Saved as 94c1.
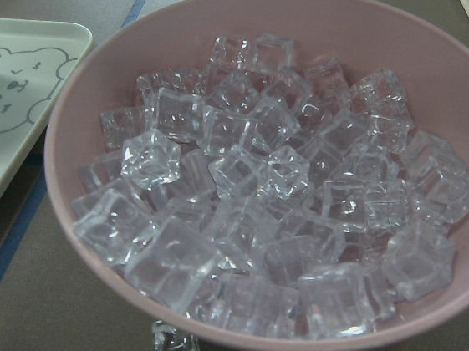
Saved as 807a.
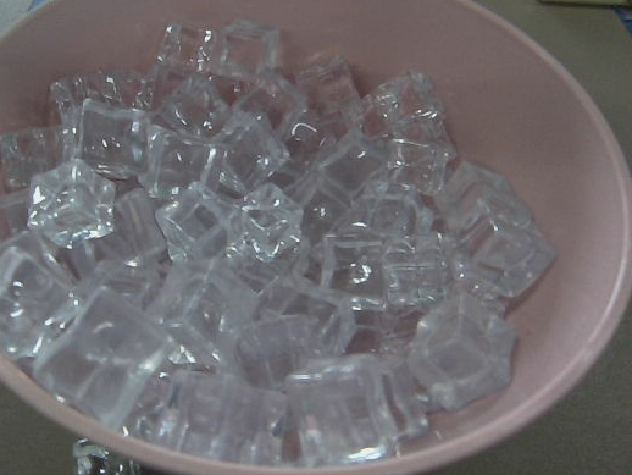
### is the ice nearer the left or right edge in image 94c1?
left

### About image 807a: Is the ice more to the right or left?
left

